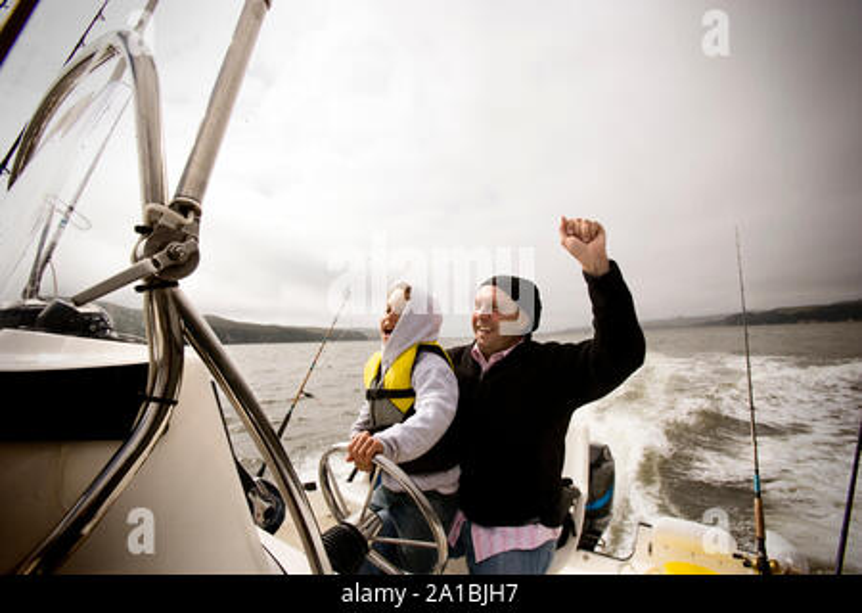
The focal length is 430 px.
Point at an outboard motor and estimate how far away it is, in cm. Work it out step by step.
Pixel: (598, 497)
Opposite edges: (590, 550), (604, 445)
Apparent size = sqrt((604 - 590)^2 + (550 - 445)^2) = 106 px
Real size ≈ 61.6 cm
Depth = focal length * real size / apparent size = 430 * 61.6 / 106 = 249.9 cm
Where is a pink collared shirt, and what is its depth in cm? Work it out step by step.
Pixel: (504, 531)
Opposite edges: (474, 343), (504, 550)
Apparent size = sqrt((504 - 474)^2 + (550 - 343)^2) = 209 px
Real size ≈ 69.2 cm
Depth = focal length * real size / apparent size = 430 * 69.2 / 209 = 142.4 cm
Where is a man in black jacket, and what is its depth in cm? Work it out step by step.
Pixel: (533, 405)
Opposite edges: (479, 573), (590, 221)
Apparent size = sqrt((590 - 479)^2 + (573 - 221)^2) = 369 px
Real size ≈ 125.1 cm
Depth = focal length * real size / apparent size = 430 * 125.1 / 369 = 145.8 cm
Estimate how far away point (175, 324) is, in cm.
66.9
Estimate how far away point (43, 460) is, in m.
0.738
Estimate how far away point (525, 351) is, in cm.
157.5
